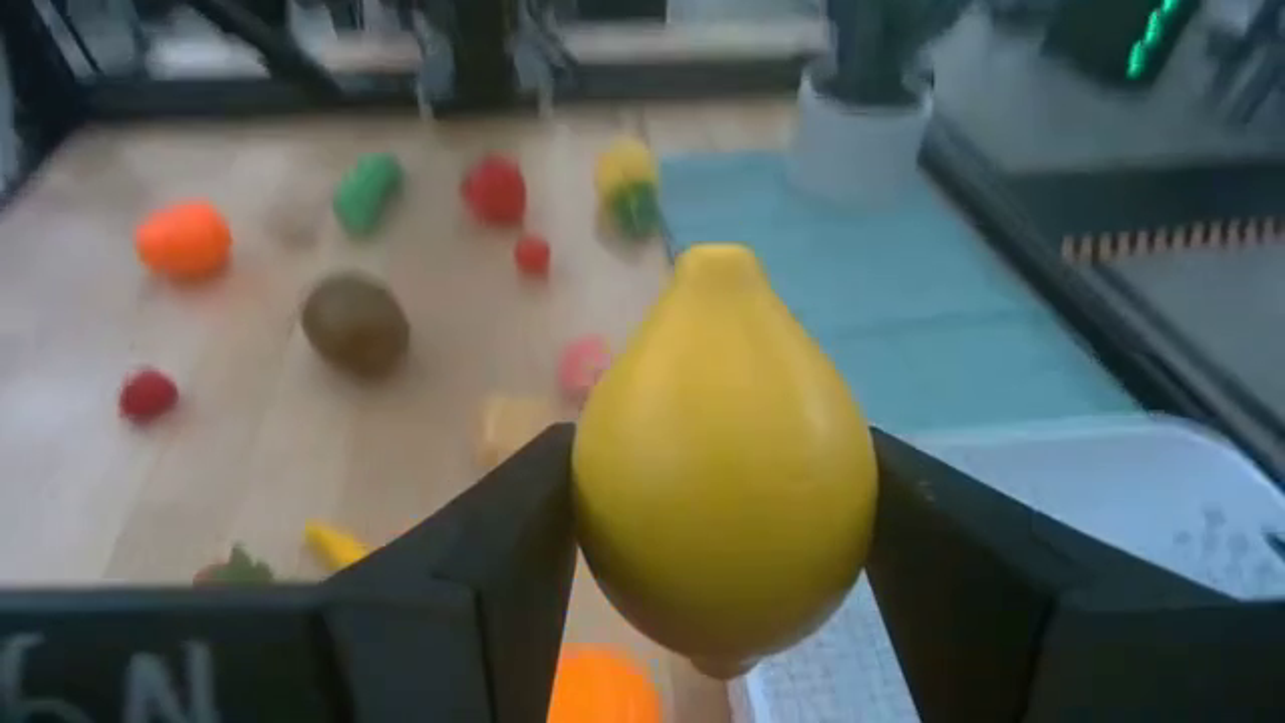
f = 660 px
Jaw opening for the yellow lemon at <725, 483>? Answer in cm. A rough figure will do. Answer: The real-world width of the yellow lemon at <725, 483> is close to 4 centimetres.
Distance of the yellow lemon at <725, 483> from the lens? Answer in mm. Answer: The yellow lemon at <725, 483> lies at roughly 81 millimetres from the camera.
